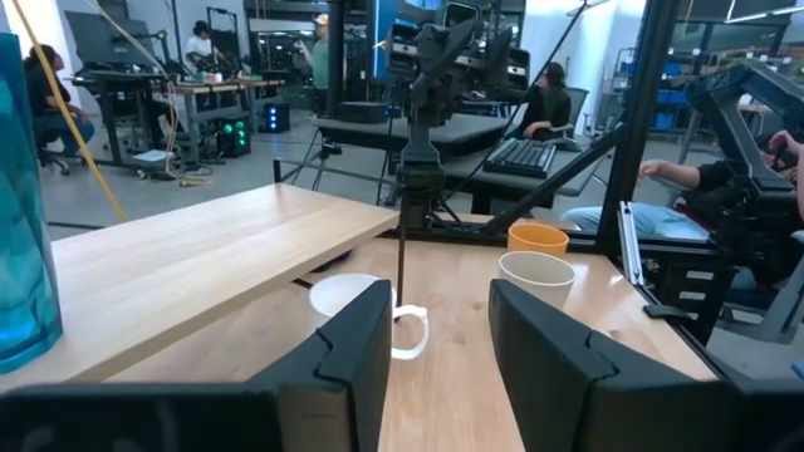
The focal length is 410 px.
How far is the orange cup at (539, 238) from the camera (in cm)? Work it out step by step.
Real size ≈ 8.7 cm
Endpoints: (507, 236), (568, 241)
Size in pixels = √((568 - 507)² + (241 - 236)²) = 61 px
Depth = focal length · real size / size in pixels = 410 · 8.7 / 61 = 58.5 cm
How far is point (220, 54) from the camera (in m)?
4.36
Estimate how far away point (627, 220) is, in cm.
71.8
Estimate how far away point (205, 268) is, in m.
0.32
